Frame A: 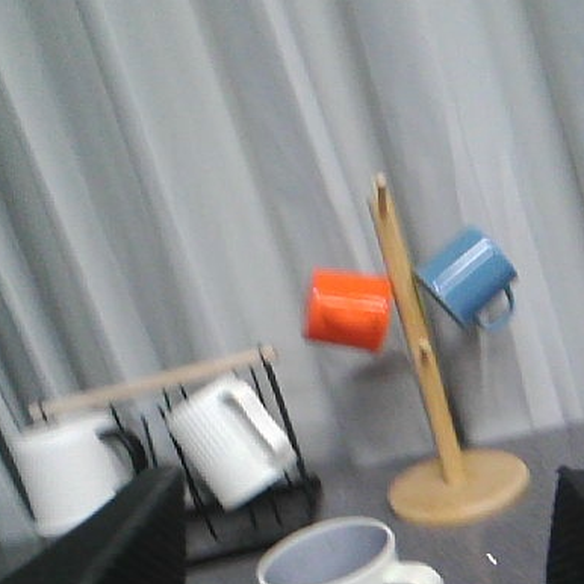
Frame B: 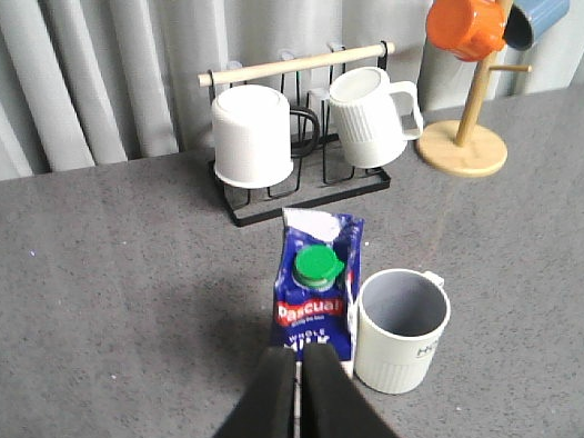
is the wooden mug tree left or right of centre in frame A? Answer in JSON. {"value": "right"}
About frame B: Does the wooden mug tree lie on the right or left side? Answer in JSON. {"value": "right"}
